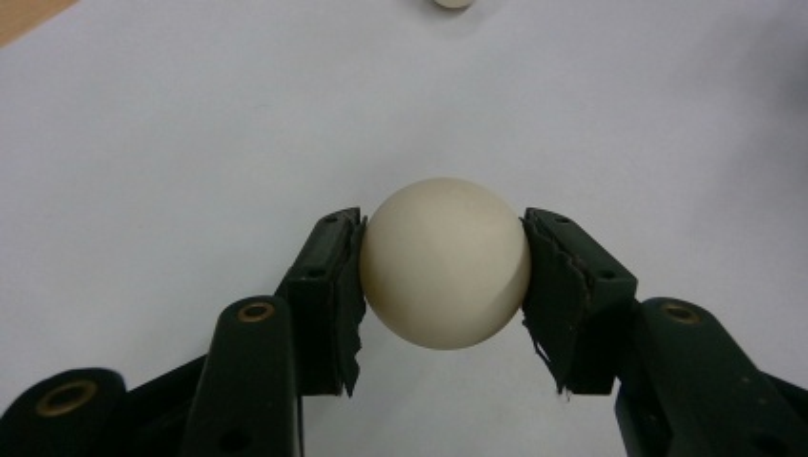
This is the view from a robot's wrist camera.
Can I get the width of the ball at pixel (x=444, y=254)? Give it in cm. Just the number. 3.3
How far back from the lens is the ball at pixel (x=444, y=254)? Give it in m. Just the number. 0.075
